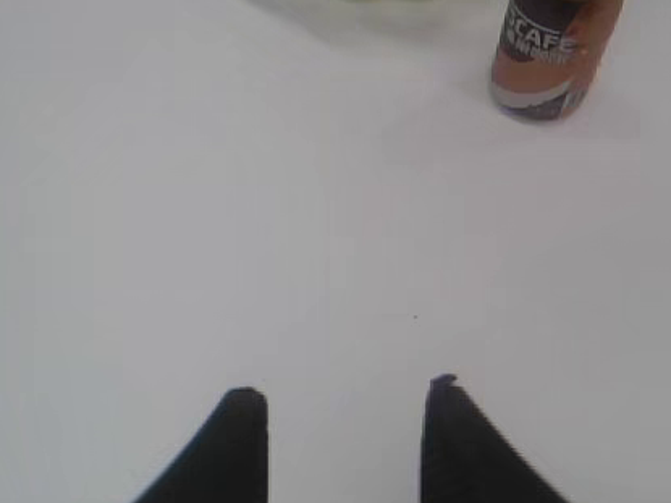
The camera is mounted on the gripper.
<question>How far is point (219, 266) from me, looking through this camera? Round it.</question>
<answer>40 centimeters.</answer>
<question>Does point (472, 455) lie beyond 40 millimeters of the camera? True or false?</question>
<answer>True.</answer>
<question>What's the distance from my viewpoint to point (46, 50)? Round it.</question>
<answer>48 centimeters.</answer>
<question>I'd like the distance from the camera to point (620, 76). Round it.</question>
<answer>48 centimeters.</answer>
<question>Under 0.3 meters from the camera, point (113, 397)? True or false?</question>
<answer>False.</answer>
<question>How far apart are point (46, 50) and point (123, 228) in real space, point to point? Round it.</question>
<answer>14 centimeters.</answer>
